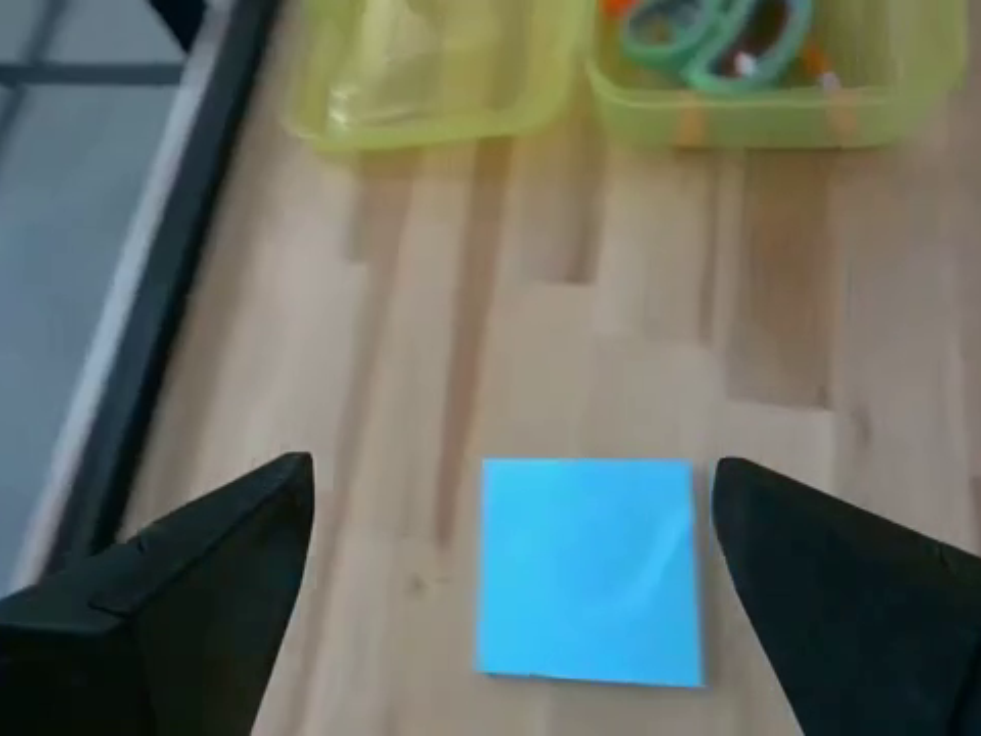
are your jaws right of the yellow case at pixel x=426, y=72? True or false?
True.
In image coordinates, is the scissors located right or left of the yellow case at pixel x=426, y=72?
Right.
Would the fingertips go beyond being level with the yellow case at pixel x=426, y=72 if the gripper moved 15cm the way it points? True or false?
False.
